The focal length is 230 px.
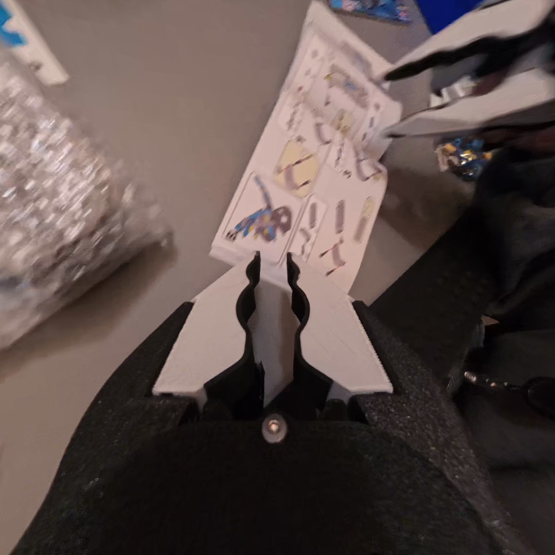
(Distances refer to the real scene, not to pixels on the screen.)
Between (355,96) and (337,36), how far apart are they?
118mm

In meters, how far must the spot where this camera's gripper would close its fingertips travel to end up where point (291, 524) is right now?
0.127

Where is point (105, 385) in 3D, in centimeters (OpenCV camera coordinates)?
(-4.7, 3.0, 6.4)

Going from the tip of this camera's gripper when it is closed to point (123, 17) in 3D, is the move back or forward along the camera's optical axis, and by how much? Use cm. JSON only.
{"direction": "forward", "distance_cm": 2.6}

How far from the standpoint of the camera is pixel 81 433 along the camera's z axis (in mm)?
54

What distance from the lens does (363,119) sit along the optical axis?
0.250 metres

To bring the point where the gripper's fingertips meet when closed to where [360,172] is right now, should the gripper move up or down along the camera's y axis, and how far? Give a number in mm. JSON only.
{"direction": "up", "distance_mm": 95}

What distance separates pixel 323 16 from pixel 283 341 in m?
0.385

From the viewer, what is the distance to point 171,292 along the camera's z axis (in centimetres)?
15.8

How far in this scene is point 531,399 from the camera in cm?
19.8

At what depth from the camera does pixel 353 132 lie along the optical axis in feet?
0.814

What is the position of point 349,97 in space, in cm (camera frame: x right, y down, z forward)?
(7.4, -18.6, 24.1)

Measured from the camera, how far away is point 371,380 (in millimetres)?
66

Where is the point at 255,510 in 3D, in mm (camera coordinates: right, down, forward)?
(-4, 41, 41)

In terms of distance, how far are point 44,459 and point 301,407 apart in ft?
0.470

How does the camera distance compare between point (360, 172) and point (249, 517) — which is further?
point (360, 172)

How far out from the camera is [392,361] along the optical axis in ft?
0.232

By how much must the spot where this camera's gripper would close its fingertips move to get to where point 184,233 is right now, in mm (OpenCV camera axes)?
(-68, -18, 16)

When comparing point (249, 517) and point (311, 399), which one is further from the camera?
point (311, 399)

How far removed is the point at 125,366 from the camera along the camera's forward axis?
0.069m

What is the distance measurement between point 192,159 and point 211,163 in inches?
0.57

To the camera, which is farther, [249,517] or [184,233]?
[184,233]

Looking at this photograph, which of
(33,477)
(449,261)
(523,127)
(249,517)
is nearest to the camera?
(249,517)

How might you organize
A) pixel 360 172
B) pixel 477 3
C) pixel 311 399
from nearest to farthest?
pixel 311 399
pixel 360 172
pixel 477 3

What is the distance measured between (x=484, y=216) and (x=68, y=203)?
17.21 inches

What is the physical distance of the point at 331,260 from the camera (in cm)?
21.9

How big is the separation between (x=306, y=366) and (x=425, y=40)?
1.917 feet
